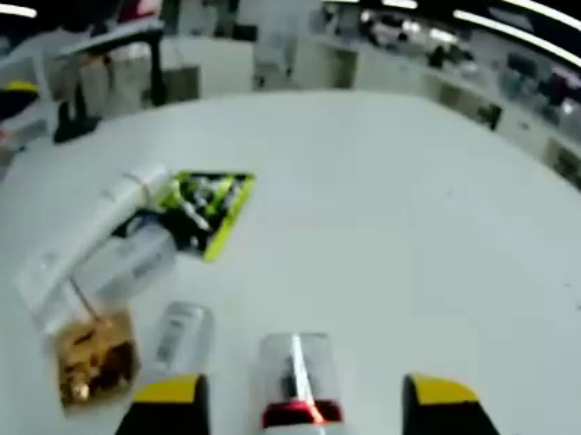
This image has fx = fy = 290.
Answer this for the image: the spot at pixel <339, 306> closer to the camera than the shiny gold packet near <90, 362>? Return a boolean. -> false
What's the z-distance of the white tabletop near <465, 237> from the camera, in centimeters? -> about 29.1 centimetres
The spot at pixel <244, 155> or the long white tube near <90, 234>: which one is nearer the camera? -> the long white tube near <90, 234>
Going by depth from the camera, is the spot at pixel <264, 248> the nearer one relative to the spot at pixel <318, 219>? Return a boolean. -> true
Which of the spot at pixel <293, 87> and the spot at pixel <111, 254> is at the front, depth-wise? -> the spot at pixel <111, 254>
